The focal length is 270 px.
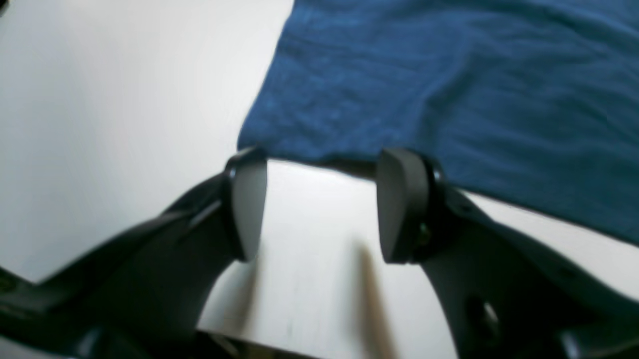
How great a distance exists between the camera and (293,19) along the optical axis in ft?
0.664

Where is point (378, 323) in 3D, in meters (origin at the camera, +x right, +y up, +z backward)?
(0.028, -0.073, -0.140)

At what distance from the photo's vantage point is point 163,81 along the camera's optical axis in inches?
7.42

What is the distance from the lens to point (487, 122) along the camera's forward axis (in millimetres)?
175

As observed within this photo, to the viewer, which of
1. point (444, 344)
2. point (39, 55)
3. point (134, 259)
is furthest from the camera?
point (39, 55)

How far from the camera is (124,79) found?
189 mm

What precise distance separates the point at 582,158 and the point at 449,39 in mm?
118

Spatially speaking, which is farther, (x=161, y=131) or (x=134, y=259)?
(x=161, y=131)

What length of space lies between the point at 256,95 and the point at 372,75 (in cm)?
8.0

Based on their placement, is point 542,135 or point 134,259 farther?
point 542,135

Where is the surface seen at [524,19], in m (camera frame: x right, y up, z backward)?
(0.152, 0.124, -0.203)

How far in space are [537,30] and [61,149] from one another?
0.343 metres

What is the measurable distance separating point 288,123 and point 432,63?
11.0 cm

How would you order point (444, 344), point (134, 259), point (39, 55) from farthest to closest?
point (39, 55) → point (444, 344) → point (134, 259)

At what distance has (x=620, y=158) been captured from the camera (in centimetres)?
16.7

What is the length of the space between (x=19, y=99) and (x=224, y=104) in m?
0.146

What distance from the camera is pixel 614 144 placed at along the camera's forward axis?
0.170 meters

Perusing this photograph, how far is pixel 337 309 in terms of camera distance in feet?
0.466

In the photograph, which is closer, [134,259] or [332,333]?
[134,259]

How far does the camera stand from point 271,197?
6.35 inches

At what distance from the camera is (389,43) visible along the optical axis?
0.644 ft

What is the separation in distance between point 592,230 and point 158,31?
318 millimetres

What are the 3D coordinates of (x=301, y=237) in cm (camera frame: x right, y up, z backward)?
(-1.3, -3.1, -15.4)
